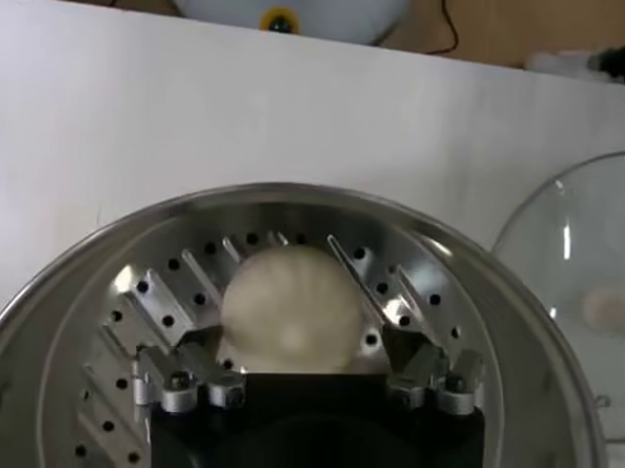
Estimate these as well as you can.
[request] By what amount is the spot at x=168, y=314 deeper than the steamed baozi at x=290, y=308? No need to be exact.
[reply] 3 centimetres
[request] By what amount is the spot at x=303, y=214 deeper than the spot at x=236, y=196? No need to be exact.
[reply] 7 centimetres
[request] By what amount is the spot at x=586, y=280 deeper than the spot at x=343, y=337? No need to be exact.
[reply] 22 centimetres
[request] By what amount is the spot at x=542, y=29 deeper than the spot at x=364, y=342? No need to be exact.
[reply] 85 centimetres
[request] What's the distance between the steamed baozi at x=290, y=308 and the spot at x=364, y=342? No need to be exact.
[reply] 7 centimetres
